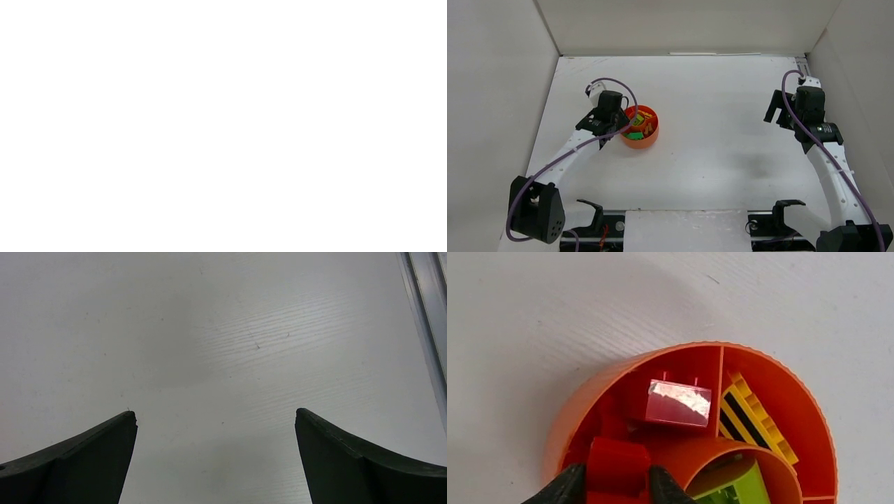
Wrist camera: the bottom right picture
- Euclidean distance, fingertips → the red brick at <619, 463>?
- around 0.004m
